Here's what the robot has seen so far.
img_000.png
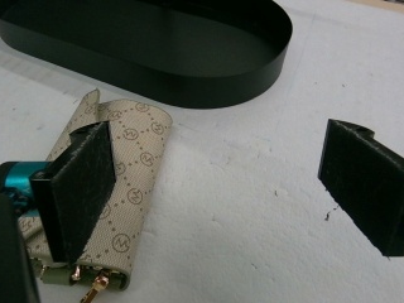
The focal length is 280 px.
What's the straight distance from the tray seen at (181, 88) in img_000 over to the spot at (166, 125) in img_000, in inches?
1.3 in.
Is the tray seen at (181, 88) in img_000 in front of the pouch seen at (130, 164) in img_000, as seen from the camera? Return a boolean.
False
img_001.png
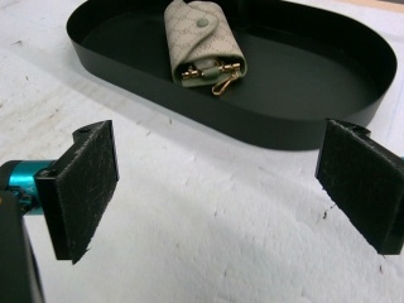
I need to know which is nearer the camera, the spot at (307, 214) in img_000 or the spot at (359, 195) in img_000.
The spot at (359, 195) in img_000.
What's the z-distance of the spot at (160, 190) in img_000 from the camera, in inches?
6.5 in.
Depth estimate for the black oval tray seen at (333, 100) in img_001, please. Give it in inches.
8.5 in.
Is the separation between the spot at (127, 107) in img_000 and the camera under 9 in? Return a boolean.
True
